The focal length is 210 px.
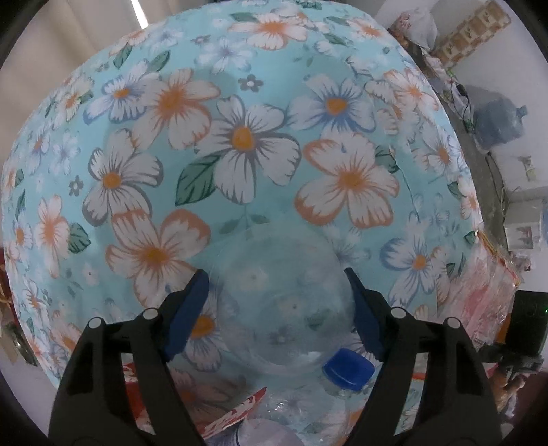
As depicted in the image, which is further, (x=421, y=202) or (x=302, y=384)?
(x=421, y=202)

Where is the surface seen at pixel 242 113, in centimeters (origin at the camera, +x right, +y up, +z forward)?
(-2.3, 7.4, 13.5)

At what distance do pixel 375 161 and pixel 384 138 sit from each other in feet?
0.086

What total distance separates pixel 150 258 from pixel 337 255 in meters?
0.124

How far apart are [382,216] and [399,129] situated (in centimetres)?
8.8

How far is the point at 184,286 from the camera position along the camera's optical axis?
12.3 cm

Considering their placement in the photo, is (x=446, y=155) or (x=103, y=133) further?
(x=446, y=155)

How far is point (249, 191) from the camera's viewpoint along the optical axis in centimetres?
13.2

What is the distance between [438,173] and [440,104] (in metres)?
0.112

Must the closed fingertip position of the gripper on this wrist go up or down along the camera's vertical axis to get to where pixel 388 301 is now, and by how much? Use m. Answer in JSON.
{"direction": "down", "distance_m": 0.027}

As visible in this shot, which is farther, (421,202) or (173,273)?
(421,202)

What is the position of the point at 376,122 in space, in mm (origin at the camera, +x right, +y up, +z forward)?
(85, 80, 149)

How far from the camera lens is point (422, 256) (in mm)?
142

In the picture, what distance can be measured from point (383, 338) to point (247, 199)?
0.107 m

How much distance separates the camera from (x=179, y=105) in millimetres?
129

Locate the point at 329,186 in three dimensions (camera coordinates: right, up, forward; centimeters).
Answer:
(3.7, 2.2, 13.8)

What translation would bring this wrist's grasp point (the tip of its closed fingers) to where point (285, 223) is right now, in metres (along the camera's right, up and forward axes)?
(0.007, 0.032, 0.002)

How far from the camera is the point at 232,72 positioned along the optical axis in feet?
0.449

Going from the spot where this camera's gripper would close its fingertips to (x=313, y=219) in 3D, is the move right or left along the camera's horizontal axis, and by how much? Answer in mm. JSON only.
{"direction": "right", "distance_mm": 25}

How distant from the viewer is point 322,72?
0.481ft

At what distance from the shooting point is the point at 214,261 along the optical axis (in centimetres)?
12.6

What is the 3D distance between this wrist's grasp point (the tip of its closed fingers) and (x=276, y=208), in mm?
41

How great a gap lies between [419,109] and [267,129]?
0.580 feet

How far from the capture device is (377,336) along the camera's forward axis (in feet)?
0.223

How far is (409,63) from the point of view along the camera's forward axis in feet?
0.588
